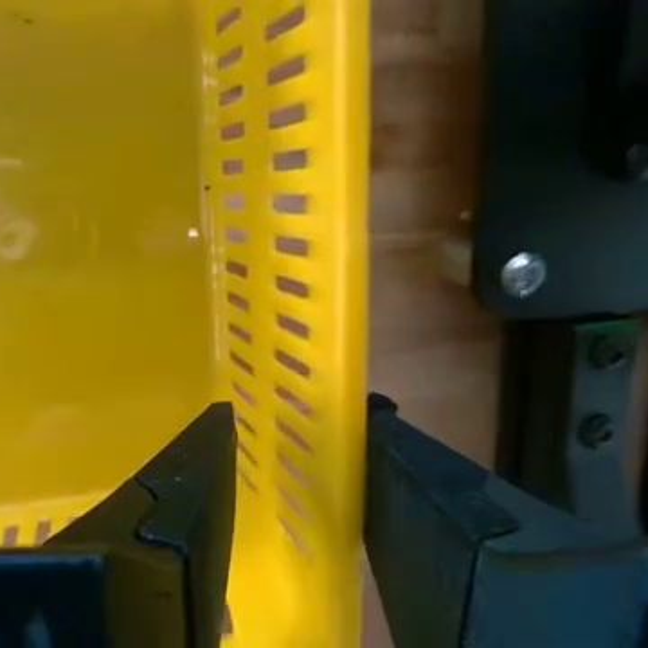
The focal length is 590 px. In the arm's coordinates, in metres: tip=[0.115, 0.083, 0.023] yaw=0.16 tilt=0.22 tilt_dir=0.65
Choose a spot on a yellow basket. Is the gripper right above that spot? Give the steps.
Yellow basket: at (11, 198)
Spot straight below the gripper: (297, 425)
Gap right in the picture: about -0.054 m
Gap up in the picture: about 0.040 m
Picture right, in the arm's axes = (cos(yaw), sin(yaw)) = (cos(0.16), sin(0.16)) = (0.987, 0.159)
Picture up, in the arm's axes = (-sin(yaw), cos(yaw)) = (-0.159, 0.987)
Move = gap right * picture right + gap up * picture up = -0.054 * (0.987, 0.159) + 0.040 * (-0.159, 0.987) = (-0.060, 0.031) m
Target = tip + move = (0.115, 0.083) + (-0.060, 0.031) = (0.055, 0.114) m
Length of the move = sqrt((-0.060)^2 + 0.031^2) = 0.068 m
Lined up (within 0.02 m)? 0.068 >= 0.02, so no
